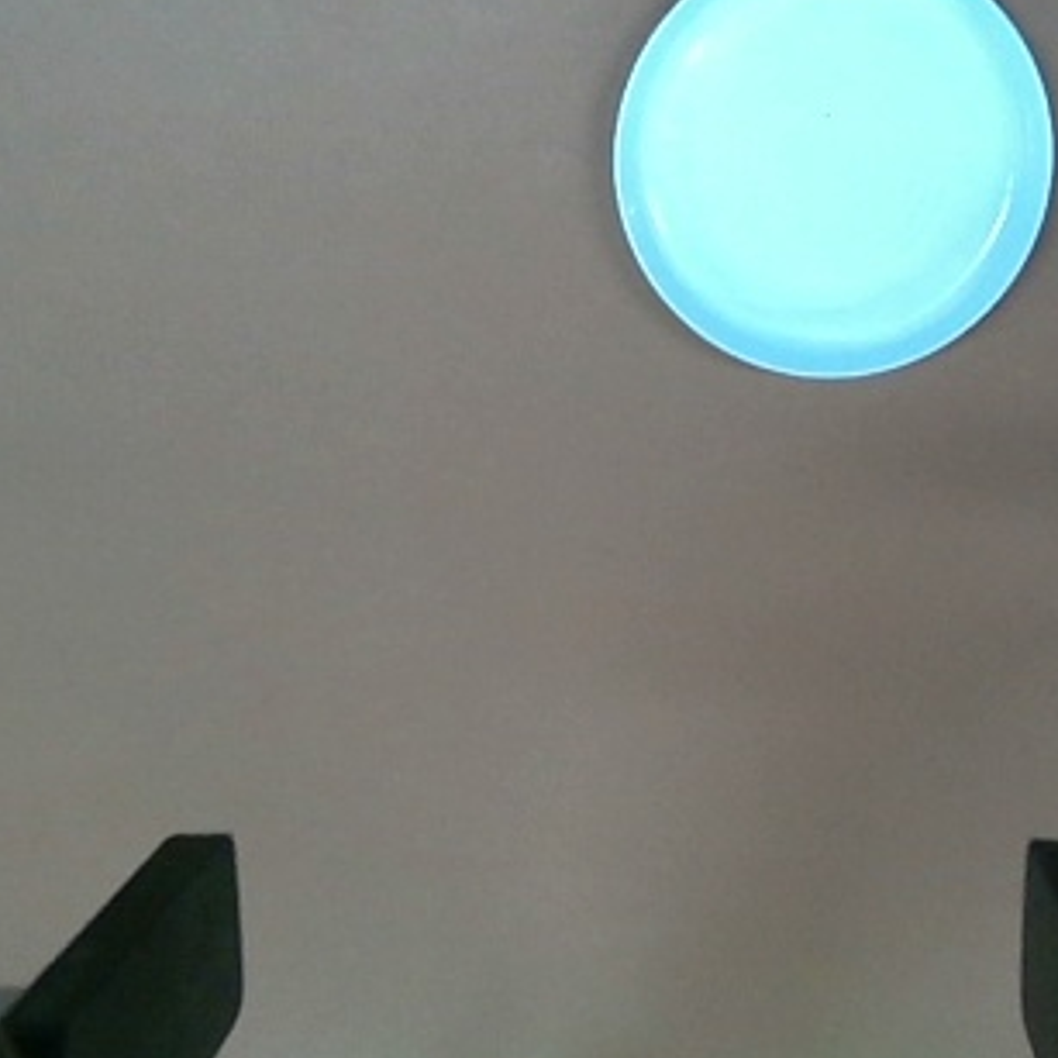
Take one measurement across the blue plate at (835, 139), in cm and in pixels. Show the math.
Physical span ~ 18.5 cm
Opposite edges: (627, 88), (1039, 225)
Span in the image = sqrt((1039 - 627)**2 + (225 - 88)**2) = 434 px
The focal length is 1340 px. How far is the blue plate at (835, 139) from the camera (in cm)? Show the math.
Depth = focal length * physical span / span in the image = 1340 * 18.5 / 434 = 57.1 cm
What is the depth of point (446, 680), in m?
0.653
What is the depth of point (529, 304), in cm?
60.4
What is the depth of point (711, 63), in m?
0.567
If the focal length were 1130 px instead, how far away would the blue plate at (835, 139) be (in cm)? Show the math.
Depth = focal length * physical span / span in the image = 1130 * 18.5 / 434 = 48.2 cm
